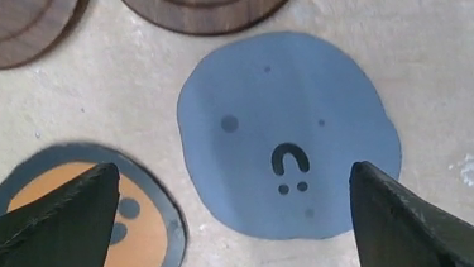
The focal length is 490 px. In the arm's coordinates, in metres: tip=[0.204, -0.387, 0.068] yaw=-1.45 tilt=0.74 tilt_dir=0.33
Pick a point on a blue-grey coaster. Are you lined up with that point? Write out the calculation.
Blue-grey coaster: pixel (281, 113)
Spot straight below the gripper: (260, 142)
Offset right in the image: about 0.009 m
Offset up in the image: about 0.012 m
Image right, in the arm's axes = (cos(yaw), sin(yaw)) = (cos(-1.45), sin(-1.45)) = (0.121, -0.993)
Image up, in the arm's axes = (-sin(yaw), cos(yaw)) = (0.993, 0.121)
Move = offset right * image right + offset up * image up = 0.009 * (0.121, -0.993) + 0.012 * (0.993, 0.121) = (0.013, -0.007) m
New position = tip + move = (0.204, -0.387) + (0.013, -0.007) = (0.217, -0.394) m
Distance to move = sqrt(0.013^2 + (-0.007)^2) = 0.015 m
Lined up (within 0.02 m)? 0.015 < 0.02, so yes
